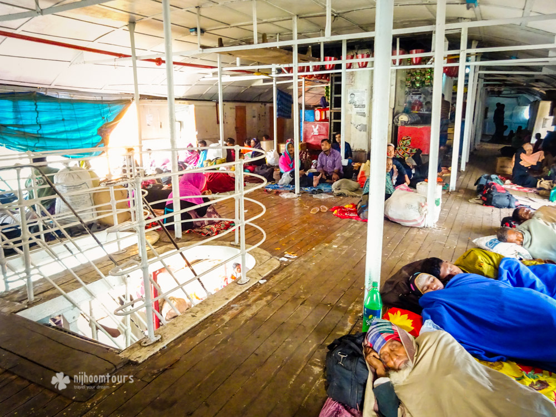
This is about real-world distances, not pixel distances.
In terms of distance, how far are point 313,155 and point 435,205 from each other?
5.94 meters

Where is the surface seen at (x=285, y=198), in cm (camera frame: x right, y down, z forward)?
(15, -21, 764)

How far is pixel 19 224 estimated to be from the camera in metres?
3.35

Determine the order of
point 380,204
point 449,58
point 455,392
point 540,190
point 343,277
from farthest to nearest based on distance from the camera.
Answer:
point 449,58, point 540,190, point 343,277, point 380,204, point 455,392

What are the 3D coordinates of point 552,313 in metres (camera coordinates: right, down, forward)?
(1.76, 0.67, 2.37)

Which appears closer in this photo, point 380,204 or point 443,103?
point 380,204

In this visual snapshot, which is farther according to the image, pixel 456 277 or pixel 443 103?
pixel 443 103

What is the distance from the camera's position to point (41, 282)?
4082mm

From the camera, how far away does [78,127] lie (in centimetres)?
902

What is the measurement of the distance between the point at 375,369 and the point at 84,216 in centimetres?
523

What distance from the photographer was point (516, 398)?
1759mm

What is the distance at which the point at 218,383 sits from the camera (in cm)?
243

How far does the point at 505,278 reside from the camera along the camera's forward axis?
10.5 ft

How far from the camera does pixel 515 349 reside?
2.48 meters

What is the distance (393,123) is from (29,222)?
9063mm

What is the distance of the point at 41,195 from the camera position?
20.6ft

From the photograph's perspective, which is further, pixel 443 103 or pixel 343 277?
pixel 443 103

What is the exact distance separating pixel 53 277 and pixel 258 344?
2767mm

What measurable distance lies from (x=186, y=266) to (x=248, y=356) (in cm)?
353

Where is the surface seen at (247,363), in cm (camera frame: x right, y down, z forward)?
(-21, 109, 262)

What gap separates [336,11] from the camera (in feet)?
24.3

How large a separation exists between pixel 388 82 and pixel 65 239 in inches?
165

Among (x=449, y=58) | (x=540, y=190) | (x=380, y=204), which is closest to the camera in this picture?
(x=380, y=204)
